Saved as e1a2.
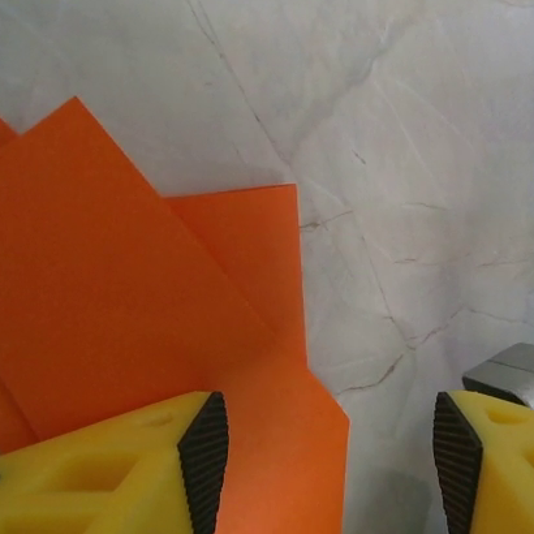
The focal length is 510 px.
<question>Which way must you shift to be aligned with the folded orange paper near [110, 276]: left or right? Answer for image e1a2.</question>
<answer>left</answer>
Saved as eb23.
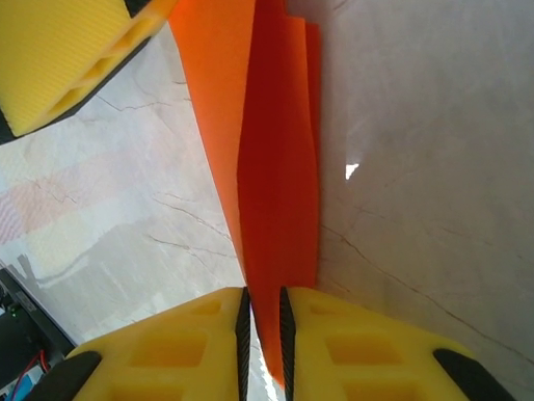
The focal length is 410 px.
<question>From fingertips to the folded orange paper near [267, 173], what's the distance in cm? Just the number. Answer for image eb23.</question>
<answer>3.1</answer>
